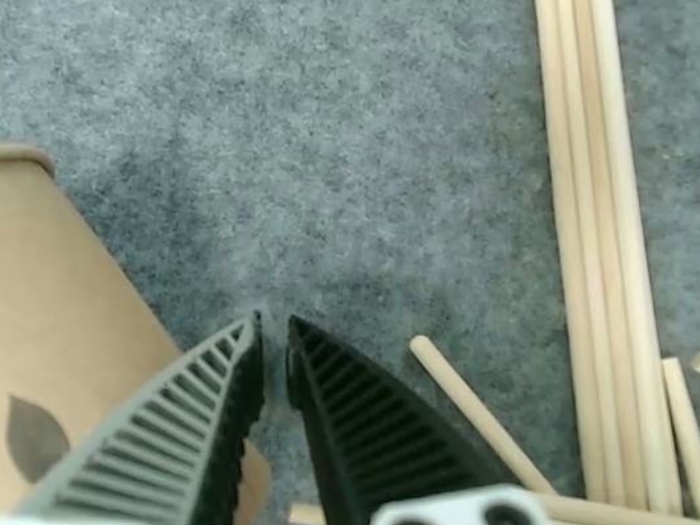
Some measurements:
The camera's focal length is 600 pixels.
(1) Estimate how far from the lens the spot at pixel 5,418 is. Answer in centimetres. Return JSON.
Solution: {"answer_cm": 9.2}
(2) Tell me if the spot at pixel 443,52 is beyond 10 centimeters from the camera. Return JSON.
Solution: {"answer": true}
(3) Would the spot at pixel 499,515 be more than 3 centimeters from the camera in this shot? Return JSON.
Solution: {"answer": true}
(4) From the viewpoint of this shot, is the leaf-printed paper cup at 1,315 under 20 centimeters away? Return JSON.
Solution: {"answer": true}
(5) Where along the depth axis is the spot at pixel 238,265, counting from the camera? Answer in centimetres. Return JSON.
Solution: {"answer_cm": 16.3}
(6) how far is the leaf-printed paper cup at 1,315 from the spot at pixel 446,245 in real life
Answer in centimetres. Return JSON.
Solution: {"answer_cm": 11.3}
